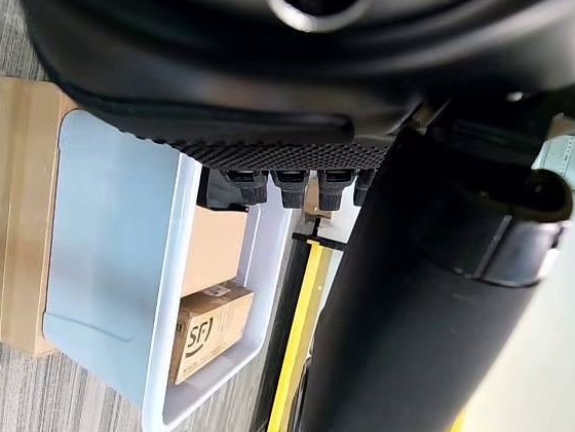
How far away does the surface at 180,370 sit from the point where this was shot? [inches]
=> 23.3in
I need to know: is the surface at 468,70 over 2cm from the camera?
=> yes
